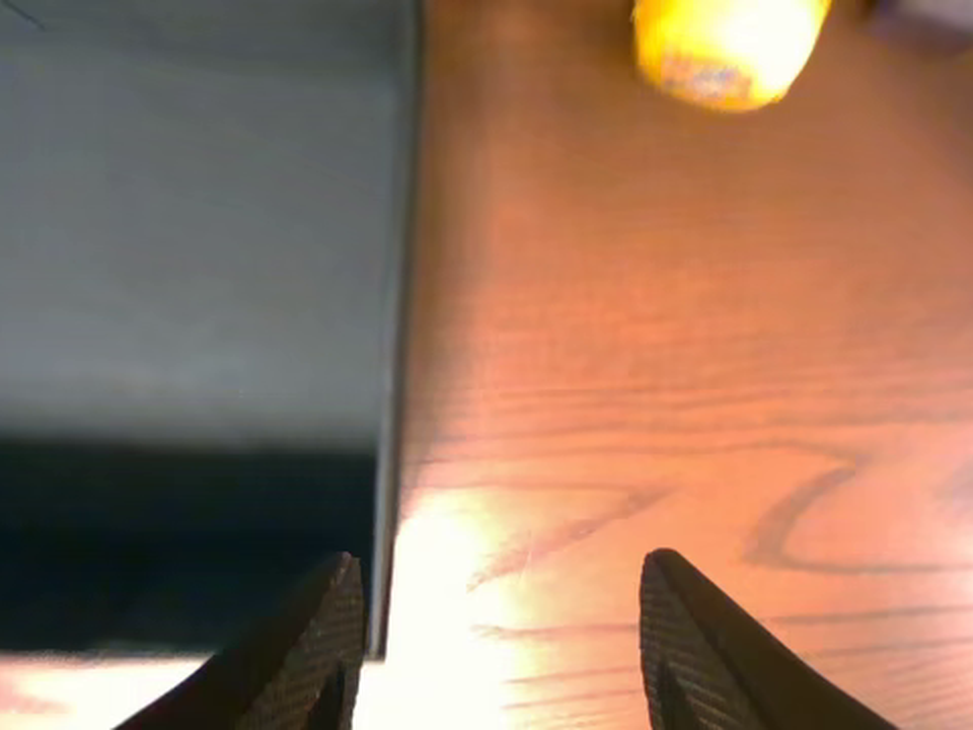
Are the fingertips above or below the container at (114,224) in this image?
Below

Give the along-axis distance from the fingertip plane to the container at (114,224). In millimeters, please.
163 mm

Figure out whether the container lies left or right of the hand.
Left

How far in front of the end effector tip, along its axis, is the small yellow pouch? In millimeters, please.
152 mm

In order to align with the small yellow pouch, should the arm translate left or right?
Right

